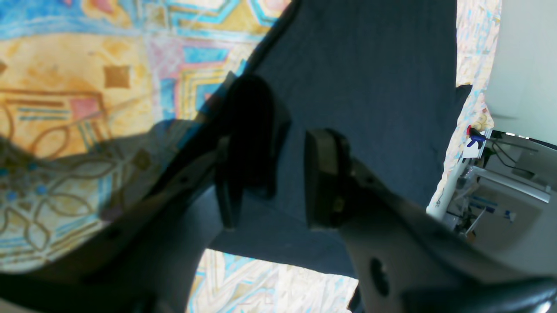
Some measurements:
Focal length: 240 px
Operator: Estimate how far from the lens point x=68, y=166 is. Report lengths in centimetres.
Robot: Looks like 8.4 centimetres.
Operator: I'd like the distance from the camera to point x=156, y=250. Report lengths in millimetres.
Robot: About 62 millimetres.
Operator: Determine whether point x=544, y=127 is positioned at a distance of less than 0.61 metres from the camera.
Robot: No.
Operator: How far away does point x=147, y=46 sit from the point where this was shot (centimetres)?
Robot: It's roughly 8.8 centimetres from the lens.
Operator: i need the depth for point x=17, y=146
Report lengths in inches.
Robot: 2.9 inches.
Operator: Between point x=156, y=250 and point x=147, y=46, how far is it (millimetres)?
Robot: Just about 73 millimetres.
